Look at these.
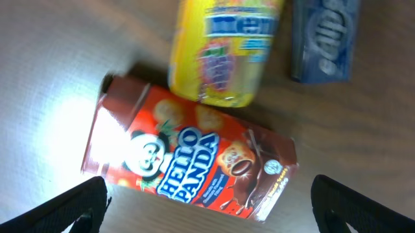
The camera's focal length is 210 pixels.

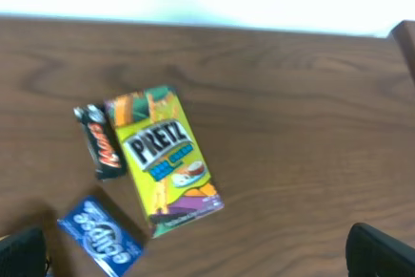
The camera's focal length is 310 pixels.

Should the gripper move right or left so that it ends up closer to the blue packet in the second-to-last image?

Right

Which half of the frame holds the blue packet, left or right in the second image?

Left

